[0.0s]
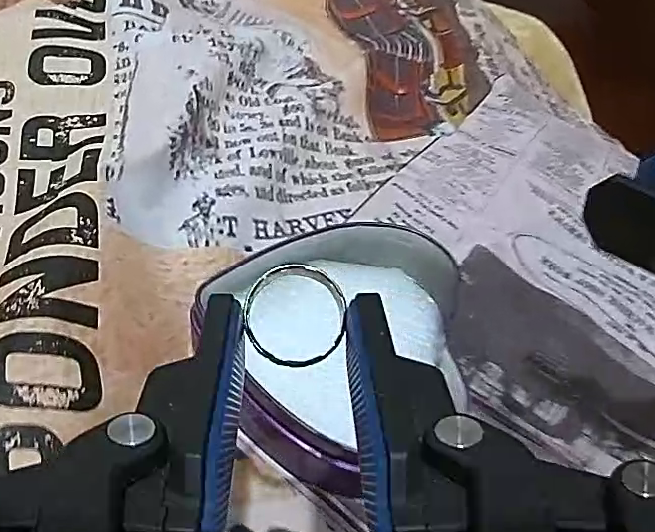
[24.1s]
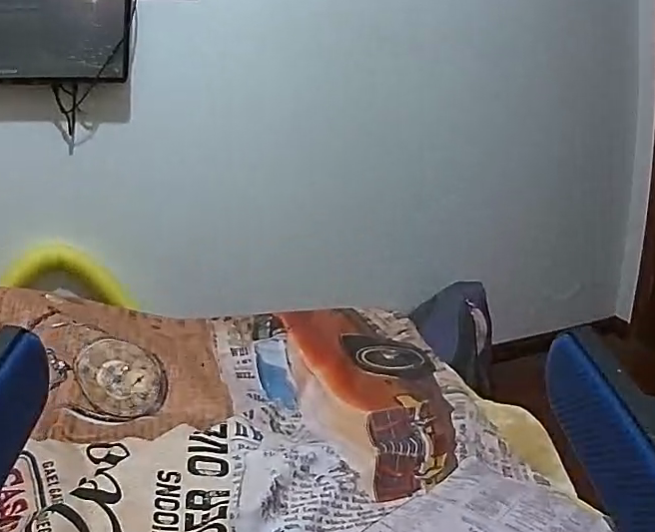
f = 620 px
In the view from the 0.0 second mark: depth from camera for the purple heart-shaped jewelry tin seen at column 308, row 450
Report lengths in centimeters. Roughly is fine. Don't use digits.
Nineteen centimetres
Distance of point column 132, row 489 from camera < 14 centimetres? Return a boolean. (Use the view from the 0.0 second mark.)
True
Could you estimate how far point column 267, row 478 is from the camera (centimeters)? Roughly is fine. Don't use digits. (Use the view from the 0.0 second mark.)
Twenty centimetres
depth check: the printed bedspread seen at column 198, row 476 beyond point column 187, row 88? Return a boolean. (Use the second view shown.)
False
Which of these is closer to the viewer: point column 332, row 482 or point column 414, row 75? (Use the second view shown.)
Point column 332, row 482
